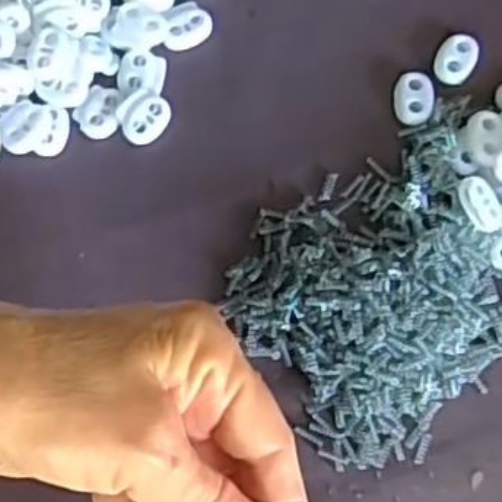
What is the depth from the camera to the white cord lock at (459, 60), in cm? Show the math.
Opposite edges: (456, 34), (456, 86)
Physical size across the view ≈ 2.2 cm
Size in pixels = 86 − 34 = 52 px
Focal length ≈ 850 px
Distance from the camera = focal length × physical size / size in pixels = 850 × 2.2 / 52 = 36.0 cm
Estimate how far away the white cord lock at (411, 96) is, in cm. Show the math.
Opposite edges: (414, 71), (414, 127)
Physical size across the view ≈ 2.3 cm
Size in pixels = 127 − 71 = 56 px
Distance from the camera = focal length × physical size / size in pixels = 850 × 2.3 / 56 = 34.9 cm
